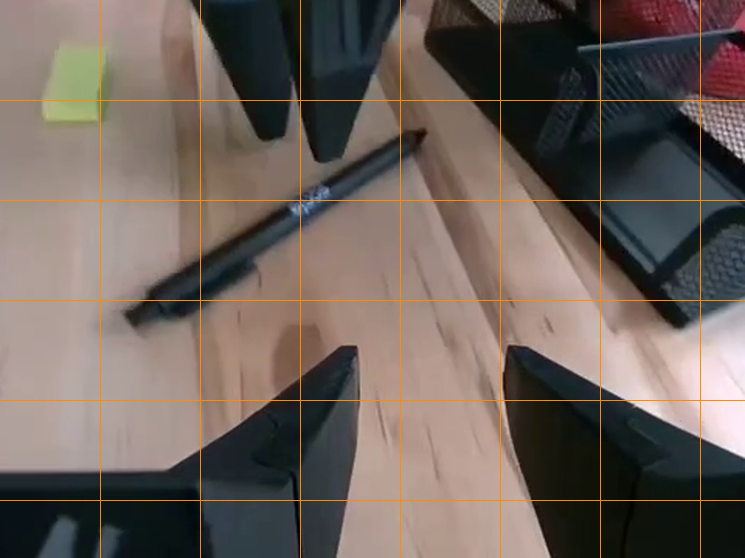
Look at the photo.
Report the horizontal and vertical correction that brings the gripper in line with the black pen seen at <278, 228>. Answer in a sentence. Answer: The alignment correction needed for the black pen seen at <278, 228> in the end effector's frame is 5.1 cm to the left and 0.9 cm up.
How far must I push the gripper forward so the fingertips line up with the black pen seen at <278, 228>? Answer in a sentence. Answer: Projected onto the approach axis, the distance from the fingertips to the black pen seen at <278, 228> comes to 8.1 cm.
